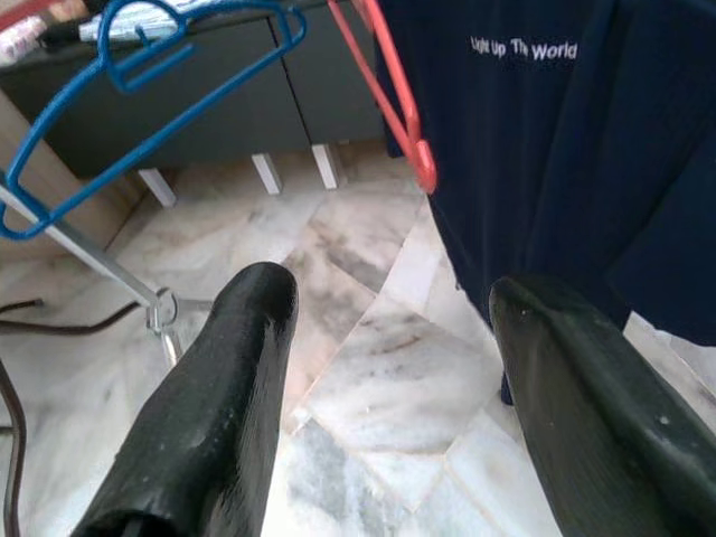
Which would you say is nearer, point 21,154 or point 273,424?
point 273,424

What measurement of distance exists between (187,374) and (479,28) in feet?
1.292

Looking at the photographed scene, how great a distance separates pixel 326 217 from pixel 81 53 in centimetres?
70.8

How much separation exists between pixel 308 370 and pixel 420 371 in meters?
0.241

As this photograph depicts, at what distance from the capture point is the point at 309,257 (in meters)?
1.214

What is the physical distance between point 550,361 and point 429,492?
78.5 centimetres

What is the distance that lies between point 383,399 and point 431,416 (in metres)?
0.100

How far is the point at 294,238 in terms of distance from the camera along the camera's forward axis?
1281 mm

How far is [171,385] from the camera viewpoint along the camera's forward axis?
6.1 cm

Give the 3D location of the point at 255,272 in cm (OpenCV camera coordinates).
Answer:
(-2.2, 0.1, 9.1)

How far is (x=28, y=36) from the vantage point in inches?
45.07

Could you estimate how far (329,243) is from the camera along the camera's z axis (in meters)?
1.233

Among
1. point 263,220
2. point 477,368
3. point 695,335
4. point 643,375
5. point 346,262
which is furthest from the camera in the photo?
point 263,220

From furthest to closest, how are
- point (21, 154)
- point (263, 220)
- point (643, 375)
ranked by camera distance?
point (263, 220)
point (21, 154)
point (643, 375)

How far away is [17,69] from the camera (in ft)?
3.651

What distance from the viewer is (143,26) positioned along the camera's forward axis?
961 millimetres

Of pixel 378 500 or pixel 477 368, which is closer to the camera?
pixel 378 500

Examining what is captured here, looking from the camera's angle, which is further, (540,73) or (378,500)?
(378,500)

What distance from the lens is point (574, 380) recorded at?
2.64 inches

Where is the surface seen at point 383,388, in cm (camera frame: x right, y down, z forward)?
(4.0, 24.3, 91.2)

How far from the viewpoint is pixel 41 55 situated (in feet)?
3.664

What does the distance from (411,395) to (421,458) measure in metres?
0.122

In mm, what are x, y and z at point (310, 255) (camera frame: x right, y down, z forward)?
(-141, -32, 1220)
